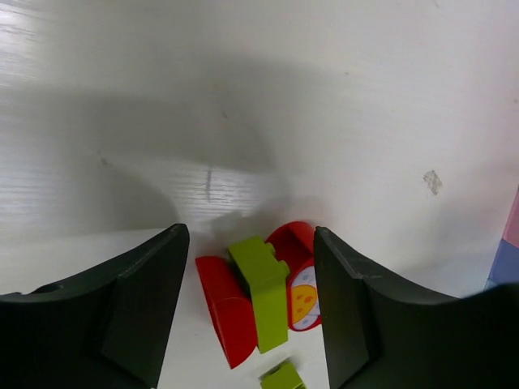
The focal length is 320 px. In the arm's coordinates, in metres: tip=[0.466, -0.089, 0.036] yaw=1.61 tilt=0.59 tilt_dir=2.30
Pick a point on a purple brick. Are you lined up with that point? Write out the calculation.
Purple brick: at (505, 267)
Where the gripper would land: (230, 212)
Gap right in the picture ~ 0.332 m
Gap up in the picture ~ -0.165 m
Picture right, in the arm's axes = (cos(yaw), sin(yaw)) = (cos(1.61), sin(1.61)) = (-0.039, 0.999)
Picture up, in the arm's axes = (-sin(yaw), cos(yaw)) = (-0.999, -0.039)
Move = gap right * picture right + gap up * picture up = 0.332 * (-0.039, 0.999) + (-0.165) * (-0.999, -0.039) = (0.152, 0.338) m
Goal = tip + move = (0.466, -0.089) + (0.152, 0.338) = (0.618, 0.249) m
Distance to move = sqrt(0.152**2 + 0.338**2) = 0.371 m
Lined up (within 0.02 m)? 0.371 >= 0.02, so no
